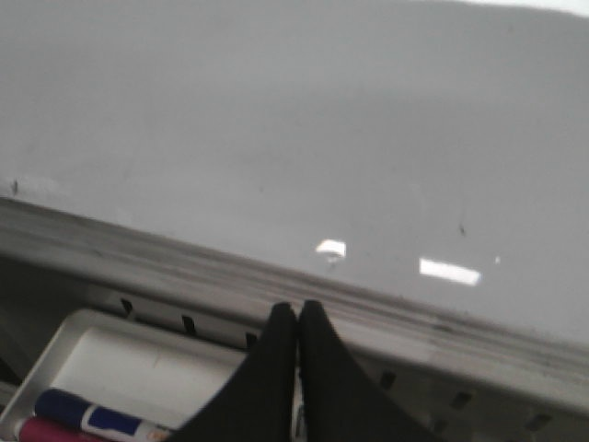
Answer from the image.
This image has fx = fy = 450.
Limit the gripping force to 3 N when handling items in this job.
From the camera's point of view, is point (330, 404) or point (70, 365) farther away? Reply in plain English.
Looks like point (70, 365).

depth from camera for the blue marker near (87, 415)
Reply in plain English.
I'd estimate 238 mm.

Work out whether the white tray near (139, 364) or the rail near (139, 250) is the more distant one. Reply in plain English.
The white tray, it's more distant.

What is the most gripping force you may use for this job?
3 N

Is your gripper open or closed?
Your gripper looks closed, with its dark fingers together.

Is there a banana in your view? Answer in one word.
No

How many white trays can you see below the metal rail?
You can see one white tray.

